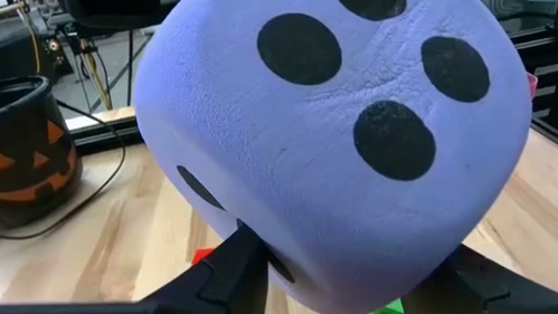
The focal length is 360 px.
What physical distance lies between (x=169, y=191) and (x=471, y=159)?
409 mm

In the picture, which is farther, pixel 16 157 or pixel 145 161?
pixel 145 161

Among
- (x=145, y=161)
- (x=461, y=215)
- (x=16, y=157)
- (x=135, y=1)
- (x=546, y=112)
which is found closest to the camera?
(x=461, y=215)

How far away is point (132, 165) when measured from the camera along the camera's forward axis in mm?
510

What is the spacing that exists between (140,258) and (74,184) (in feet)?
0.59

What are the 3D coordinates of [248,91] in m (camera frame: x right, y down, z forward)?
(-0.006, -0.013, 0.073)

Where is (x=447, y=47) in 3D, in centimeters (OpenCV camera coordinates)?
(3.7, -2.4, 7.7)

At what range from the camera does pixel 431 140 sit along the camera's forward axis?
7.0 cm

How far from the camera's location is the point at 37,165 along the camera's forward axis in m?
0.41

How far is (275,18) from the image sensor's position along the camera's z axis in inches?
3.08

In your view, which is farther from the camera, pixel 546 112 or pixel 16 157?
pixel 546 112

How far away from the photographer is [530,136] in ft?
1.29

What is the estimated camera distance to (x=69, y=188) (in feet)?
1.50

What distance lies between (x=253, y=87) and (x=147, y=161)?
1.566 ft

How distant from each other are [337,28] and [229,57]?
0.02m

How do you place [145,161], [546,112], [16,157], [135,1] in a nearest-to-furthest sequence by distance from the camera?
1. [135,1]
2. [16,157]
3. [145,161]
4. [546,112]

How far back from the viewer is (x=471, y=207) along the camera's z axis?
0.221 ft

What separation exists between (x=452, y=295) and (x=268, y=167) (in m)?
0.04

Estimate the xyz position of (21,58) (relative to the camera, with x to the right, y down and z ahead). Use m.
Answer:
(-2.443, -0.937, 3.582)

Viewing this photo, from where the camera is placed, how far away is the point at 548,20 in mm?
631

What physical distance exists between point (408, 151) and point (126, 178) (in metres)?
0.47

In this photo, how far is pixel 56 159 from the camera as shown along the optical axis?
0.43m

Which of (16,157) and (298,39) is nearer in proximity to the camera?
(298,39)
